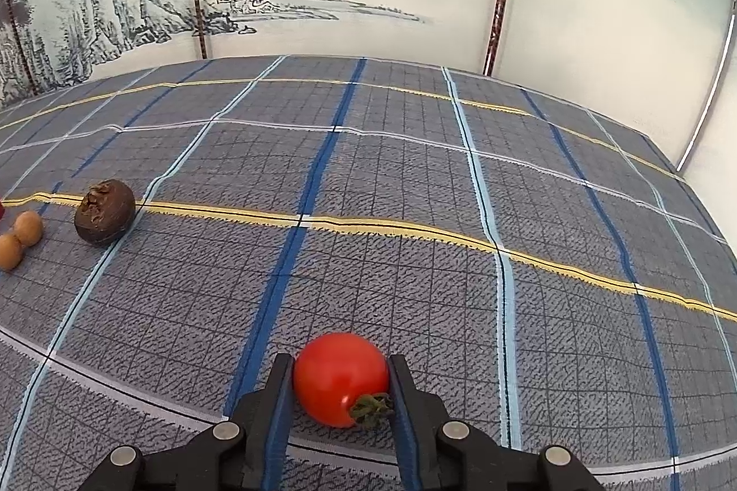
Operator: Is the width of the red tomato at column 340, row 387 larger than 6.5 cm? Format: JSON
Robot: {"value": false}
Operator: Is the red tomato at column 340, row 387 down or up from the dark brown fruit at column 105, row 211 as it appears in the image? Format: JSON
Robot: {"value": "down"}
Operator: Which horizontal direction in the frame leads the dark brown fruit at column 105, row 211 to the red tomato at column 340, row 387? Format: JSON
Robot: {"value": "right"}
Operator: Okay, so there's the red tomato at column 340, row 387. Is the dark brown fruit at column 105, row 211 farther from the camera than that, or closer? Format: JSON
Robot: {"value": "farther"}
